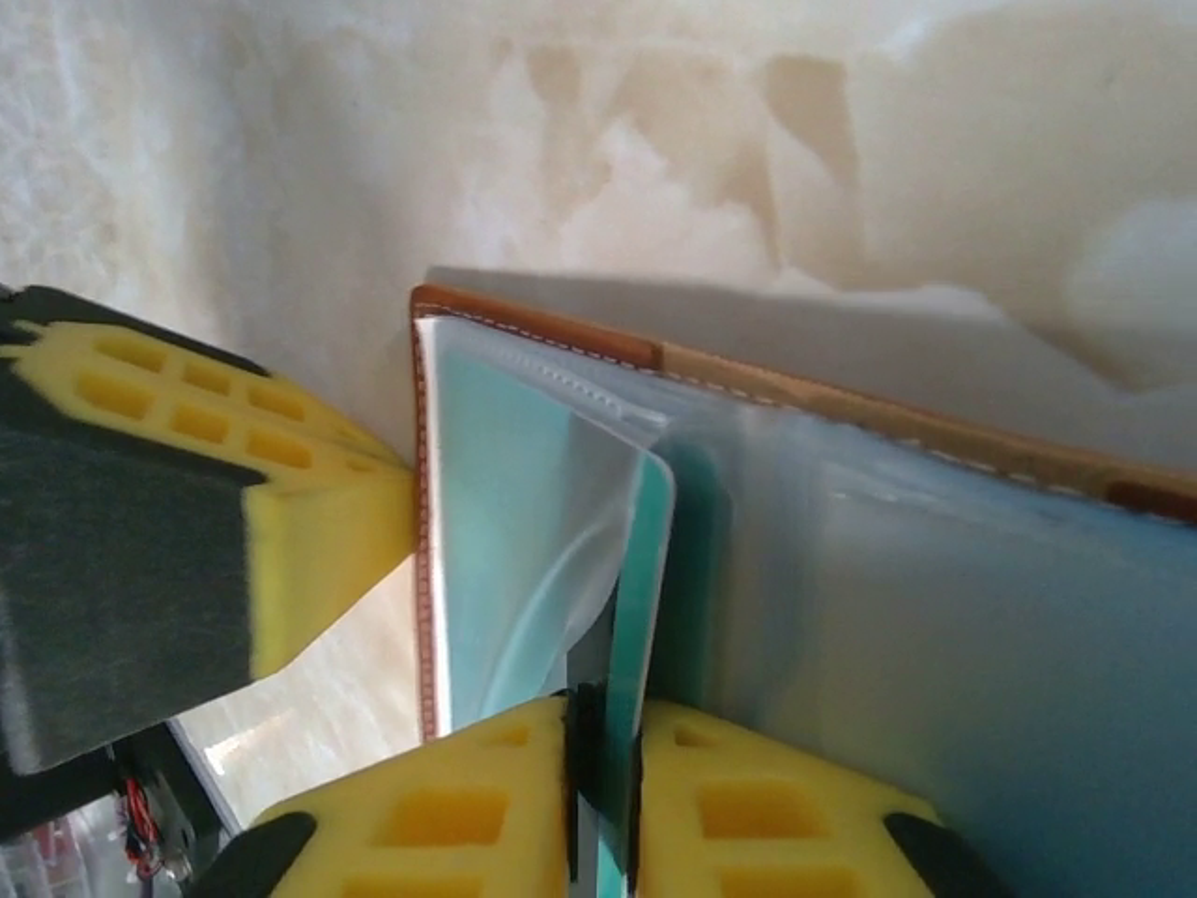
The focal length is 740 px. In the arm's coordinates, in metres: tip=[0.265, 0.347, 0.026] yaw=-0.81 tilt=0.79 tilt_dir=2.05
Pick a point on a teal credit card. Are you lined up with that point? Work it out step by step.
Teal credit card: pixel (649, 582)
Where the gripper would land if lowered vertically: (603, 735)
Offset right in the picture ~ 0.004 m
Offset up in the picture ~ 0.021 m
Picture right, in the arm's axes = (cos(yaw), sin(yaw)) = (cos(-0.81), sin(-0.81)) = (0.689, -0.724)
Picture up, in the arm's axes = (-sin(yaw), cos(yaw)) = (0.724, 0.689)
Move = offset right * picture right + offset up * picture up = 0.004 * (0.689, -0.724) + 0.021 * (0.724, 0.689) = (0.018, 0.012) m
New position = tip + move = (0.265, 0.347) + (0.018, 0.012) = (0.283, 0.359) m
Distance to move = sqrt(0.018**2 + 0.012**2) = 0.022 m
Lined up (within 0.02 m)? 0.022 >= 0.02, so no
